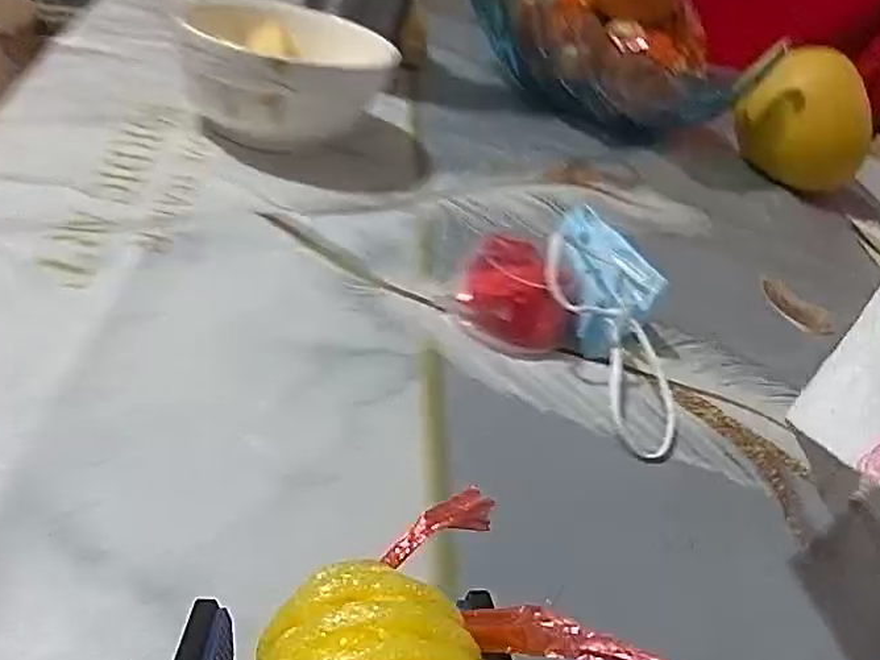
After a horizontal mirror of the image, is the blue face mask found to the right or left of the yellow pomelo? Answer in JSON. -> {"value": "right"}
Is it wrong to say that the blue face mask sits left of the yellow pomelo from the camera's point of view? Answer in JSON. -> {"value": "no"}
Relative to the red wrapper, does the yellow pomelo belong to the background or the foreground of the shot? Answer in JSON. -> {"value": "the background"}
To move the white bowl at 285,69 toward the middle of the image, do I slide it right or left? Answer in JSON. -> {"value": "right"}
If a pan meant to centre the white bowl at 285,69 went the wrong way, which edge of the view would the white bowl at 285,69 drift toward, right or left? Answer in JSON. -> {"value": "left"}
